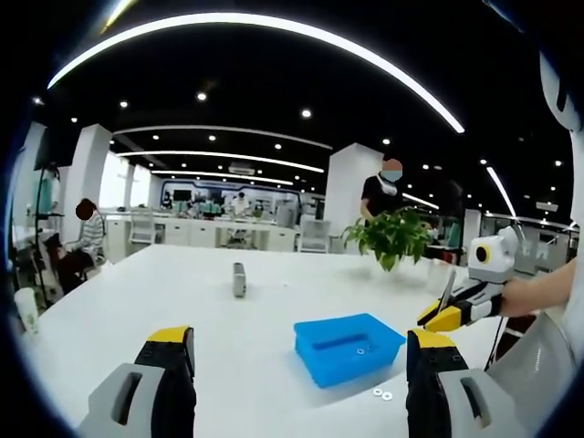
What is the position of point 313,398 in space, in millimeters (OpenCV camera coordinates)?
(15, 216, 191)

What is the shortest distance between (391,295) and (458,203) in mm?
1562

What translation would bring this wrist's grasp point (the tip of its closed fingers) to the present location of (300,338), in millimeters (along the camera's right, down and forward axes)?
(-6, 97, 153)

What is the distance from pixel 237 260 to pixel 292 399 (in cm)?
74.3

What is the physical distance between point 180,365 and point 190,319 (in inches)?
13.30

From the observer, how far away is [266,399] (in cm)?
18.1

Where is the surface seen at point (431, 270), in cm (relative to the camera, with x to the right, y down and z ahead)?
(50.7, 13.0, 62.6)

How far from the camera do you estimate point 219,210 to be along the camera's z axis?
5.074m

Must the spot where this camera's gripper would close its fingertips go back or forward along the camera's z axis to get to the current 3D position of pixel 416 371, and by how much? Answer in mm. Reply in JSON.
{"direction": "back", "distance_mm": 56}

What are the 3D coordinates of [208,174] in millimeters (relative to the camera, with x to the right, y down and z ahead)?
(-2755, -1843, 4974)

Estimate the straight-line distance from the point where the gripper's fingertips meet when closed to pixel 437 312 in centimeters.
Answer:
18.2

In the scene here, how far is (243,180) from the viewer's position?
5143 mm

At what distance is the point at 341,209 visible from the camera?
133.29 inches

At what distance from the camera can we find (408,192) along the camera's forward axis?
14.780 ft

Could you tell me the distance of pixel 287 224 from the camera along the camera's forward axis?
3.573 metres

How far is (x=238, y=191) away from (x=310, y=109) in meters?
3.286

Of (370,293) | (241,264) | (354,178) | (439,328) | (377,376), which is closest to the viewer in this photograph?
(439,328)

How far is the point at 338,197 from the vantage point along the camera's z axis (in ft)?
11.552

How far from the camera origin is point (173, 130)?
3031mm

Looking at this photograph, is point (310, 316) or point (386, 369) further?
point (310, 316)

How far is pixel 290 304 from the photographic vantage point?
1.617 feet

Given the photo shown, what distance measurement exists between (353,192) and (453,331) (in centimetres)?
300.4

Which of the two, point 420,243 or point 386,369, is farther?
point 420,243

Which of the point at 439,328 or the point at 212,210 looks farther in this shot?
the point at 212,210

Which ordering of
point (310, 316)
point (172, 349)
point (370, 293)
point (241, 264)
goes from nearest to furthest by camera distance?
point (172, 349) < point (310, 316) < point (241, 264) < point (370, 293)

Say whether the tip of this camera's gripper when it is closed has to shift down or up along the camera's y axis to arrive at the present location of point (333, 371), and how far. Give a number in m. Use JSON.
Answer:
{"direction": "down", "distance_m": 0.121}

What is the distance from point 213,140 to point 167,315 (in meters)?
4.512
